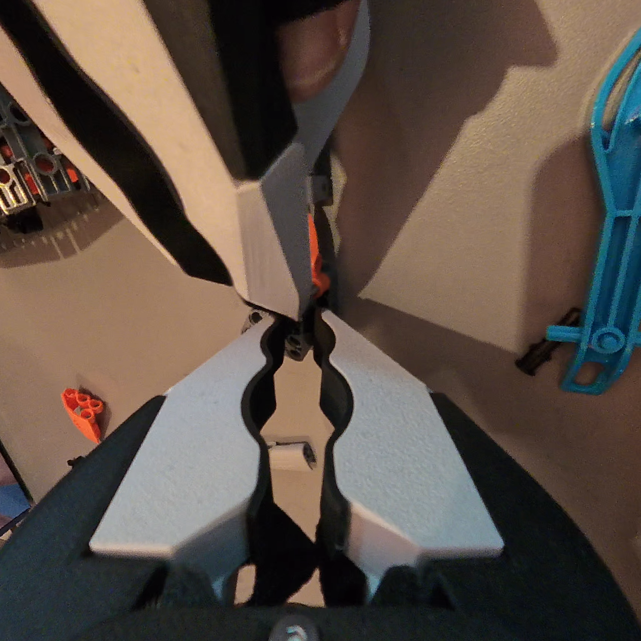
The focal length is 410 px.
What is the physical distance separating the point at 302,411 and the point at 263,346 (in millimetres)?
82

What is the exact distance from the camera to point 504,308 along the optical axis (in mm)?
137

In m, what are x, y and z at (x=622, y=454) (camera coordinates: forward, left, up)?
(0.139, -0.100, -0.046)

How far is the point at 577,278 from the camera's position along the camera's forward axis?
0.416 feet

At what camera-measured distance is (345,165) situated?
140 mm

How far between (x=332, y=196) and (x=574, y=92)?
69 mm

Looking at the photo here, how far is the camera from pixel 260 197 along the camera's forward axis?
7.1 cm

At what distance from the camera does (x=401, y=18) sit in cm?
12.1

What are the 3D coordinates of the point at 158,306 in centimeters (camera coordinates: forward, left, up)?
(19.4, 7.9, 0.6)

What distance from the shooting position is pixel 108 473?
7.1 centimetres

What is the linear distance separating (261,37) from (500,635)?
0.263 ft

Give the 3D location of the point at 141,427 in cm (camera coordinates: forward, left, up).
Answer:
(8.2, 3.8, -2.3)

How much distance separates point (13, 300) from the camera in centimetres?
23.6

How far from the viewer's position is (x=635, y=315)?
112 mm

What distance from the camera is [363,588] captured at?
13.0 cm

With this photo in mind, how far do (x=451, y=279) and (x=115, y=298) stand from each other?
6.32 inches
